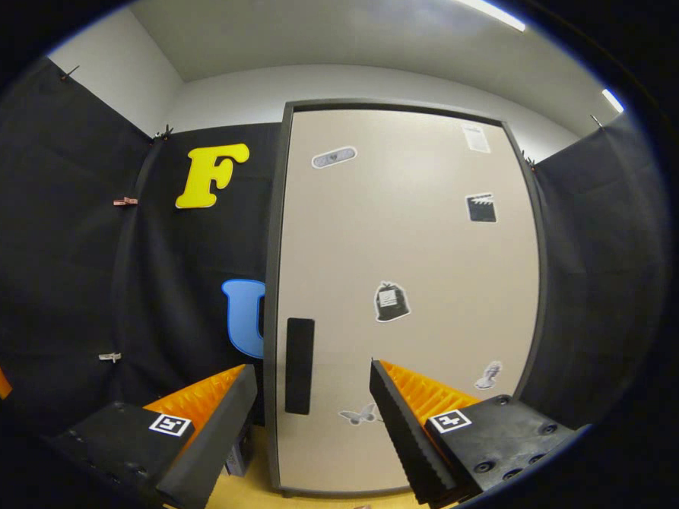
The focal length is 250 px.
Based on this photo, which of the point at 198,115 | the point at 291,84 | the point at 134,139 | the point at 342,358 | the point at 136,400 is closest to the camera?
the point at 342,358

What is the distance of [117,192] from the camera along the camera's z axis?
583mm

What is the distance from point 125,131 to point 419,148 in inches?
43.71

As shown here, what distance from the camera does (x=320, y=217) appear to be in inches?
9.75

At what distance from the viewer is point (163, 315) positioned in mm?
620

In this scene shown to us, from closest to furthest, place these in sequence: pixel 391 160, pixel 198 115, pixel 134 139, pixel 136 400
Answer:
1. pixel 391 160
2. pixel 136 400
3. pixel 134 139
4. pixel 198 115

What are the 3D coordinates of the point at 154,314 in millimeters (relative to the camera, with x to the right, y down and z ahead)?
(-597, 227, 609)

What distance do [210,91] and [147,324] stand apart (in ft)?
3.804

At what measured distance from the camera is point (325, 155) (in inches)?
10.28

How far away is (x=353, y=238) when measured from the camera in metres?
0.245

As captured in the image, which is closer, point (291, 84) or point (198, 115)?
point (198, 115)

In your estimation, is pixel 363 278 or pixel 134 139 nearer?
pixel 363 278

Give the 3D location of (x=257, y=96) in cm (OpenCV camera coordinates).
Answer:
(-34.4, -82.2, 84.8)

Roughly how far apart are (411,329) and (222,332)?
645mm

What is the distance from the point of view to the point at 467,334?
0.233 meters

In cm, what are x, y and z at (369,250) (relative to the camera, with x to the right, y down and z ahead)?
(3.0, -0.5, 24.4)

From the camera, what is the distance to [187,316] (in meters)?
0.649

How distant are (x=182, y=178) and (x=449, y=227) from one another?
843 millimetres

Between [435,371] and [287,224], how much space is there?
0.789 feet

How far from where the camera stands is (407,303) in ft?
0.776

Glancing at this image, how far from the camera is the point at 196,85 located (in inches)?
29.34

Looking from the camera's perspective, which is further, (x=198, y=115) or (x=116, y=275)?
(x=198, y=115)

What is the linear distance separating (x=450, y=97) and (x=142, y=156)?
1.758 metres
